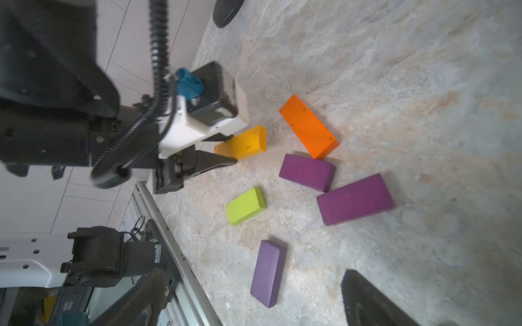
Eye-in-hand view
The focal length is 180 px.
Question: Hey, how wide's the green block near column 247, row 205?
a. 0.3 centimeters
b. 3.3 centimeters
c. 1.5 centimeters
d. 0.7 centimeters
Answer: b

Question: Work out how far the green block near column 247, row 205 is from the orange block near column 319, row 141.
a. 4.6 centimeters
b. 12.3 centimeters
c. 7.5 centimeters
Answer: b

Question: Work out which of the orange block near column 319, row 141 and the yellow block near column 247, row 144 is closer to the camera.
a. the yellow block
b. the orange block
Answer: b

